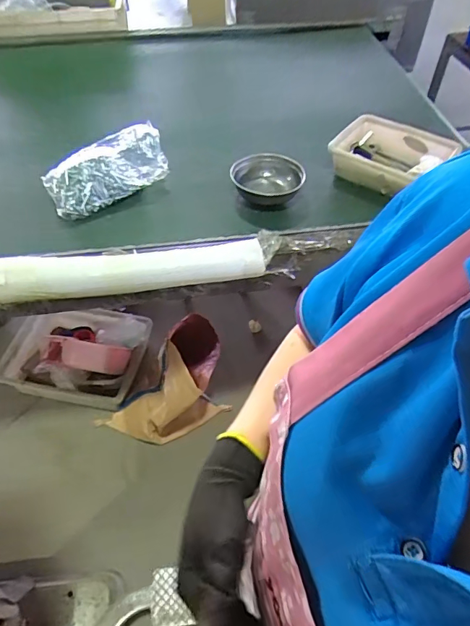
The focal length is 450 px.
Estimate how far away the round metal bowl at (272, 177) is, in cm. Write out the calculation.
Edge pixels: (230, 178), (305, 178)
Physical span ~ 16.1 cm
Span in pixels = 305 - 230 = 75 px
Distance from the camera = focal length * physical span / span in pixels = 450 * 16.1 / 75 = 96.6 cm
